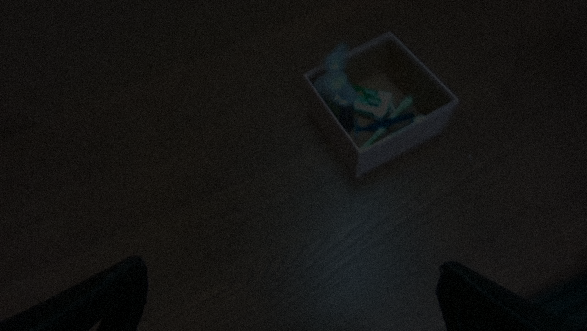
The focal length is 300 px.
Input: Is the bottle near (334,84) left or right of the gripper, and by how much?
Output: Right: 6.3 centimeters
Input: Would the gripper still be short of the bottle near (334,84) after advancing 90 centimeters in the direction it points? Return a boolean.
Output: False
